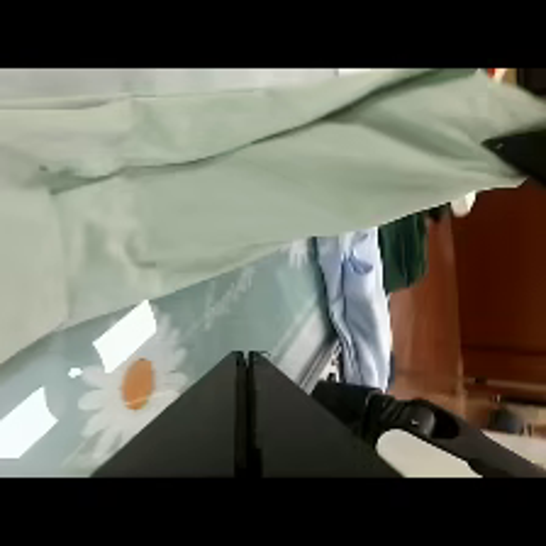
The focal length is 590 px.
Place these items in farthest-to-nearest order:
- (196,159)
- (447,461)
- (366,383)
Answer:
(366,383), (447,461), (196,159)

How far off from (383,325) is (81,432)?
0.510 meters

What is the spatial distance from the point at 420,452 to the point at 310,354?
0.573 ft

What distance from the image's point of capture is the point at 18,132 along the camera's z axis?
13.30 inches

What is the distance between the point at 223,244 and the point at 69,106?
163mm

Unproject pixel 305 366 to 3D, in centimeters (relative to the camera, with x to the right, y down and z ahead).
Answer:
(6.2, 10.1, 70.3)

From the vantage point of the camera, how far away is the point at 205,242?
1.558 ft

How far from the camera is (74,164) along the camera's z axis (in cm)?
37.6

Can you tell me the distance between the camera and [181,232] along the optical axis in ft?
1.513

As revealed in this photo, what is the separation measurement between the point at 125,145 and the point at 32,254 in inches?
4.25

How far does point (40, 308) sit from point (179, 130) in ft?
0.568

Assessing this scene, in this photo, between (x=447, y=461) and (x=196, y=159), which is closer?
(x=196, y=159)

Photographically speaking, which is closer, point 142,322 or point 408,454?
point 142,322

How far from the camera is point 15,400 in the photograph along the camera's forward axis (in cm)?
34.4

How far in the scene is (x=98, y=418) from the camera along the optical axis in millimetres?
404

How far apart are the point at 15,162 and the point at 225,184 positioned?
162mm

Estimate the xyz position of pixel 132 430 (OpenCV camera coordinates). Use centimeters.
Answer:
(-9.0, 11.0, 43.6)

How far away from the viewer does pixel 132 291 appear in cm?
42.9

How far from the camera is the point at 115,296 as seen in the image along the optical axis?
415 millimetres

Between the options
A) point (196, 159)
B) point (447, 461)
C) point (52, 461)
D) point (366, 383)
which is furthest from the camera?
point (366, 383)

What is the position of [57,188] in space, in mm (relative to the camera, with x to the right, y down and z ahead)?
(-124, -59, 368)

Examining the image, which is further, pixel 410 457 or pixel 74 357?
pixel 410 457

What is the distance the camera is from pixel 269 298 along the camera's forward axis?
0.618 meters
